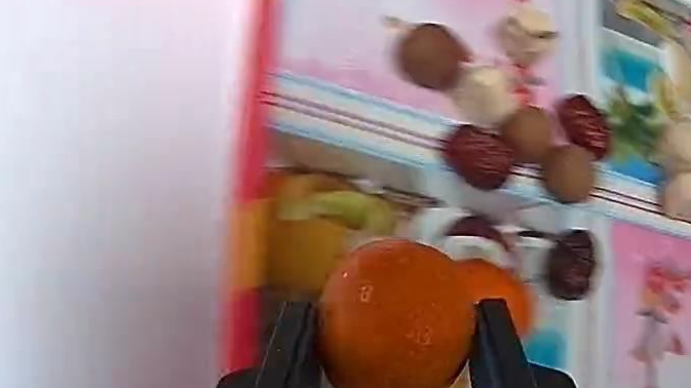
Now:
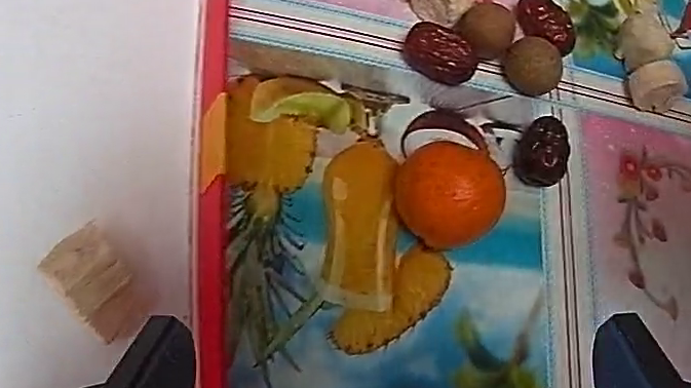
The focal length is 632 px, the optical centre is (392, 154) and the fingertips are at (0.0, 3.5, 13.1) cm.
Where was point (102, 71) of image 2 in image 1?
[132, 150]
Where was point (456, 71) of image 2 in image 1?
[493, 177]
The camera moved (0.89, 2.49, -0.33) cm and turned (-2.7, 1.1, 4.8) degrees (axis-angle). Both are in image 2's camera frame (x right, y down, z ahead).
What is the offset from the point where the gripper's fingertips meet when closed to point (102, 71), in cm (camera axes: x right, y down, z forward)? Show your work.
Same point in image 1: (132, 150)
Lens distortion: too large to triangulate
Estimated depth ≈ 18.7 cm
Right of the camera ≈ -9.3 cm
Down from the camera ≈ -2.7 cm
Offset = (right, down, depth) − fingertips = (-9.3, -2.7, 18.7) − (0.0, 3.5, 13.1) = (-9.3, -6.2, 5.6) cm
Would closing now pinch that exact spot? no
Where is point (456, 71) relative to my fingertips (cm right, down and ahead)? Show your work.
Same point in image 1: (493, 177)
Lens distortion: small
With the camera's turn undone = (493, 177) rotated by (2.7, -1.1, -4.8) degrees = (481, 139)
Disparity in y = 139 − 71 = 68 px
Pixels from centre = 139 − 154 = -15 px
Depth = (focal length × move down − pixels from centre × move ahead) ÷ disparity = (632 × 2.49 − (-15) × (-0.33)) ÷ 68 = (1573.68 − 4.95) ÷ 68 = 1568.73 ÷ 68 = 23.1 cm
Right of the camera = (x − centre x) × depth ÷ focal length = (456 − 392) × 23.1 ÷ 632 = 2.3 cm
Down from the camera = (y − centre y) × depth ÷ focal length = (71 − 154) × 23.1 ÷ 632 = -3.0 cm
Offset = (right, down, depth) − fingertips = (2.3, -3.0, 23.1) − (0.0, 3.5, 13.1) = (2.3, -6.5, 10.0) cm
Would closing now pinch that exact spot? no
